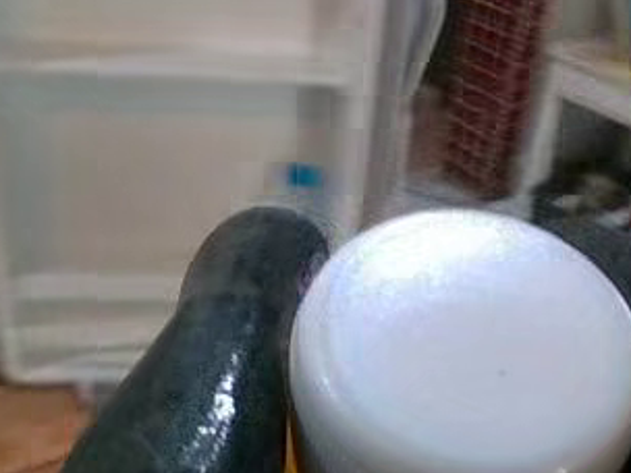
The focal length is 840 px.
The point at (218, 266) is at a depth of 3.1 inches.
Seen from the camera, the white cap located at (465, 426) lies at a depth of 2.4 inches.
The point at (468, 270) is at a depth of 2.8 inches.
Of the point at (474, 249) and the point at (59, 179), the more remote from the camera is the point at (59, 179).
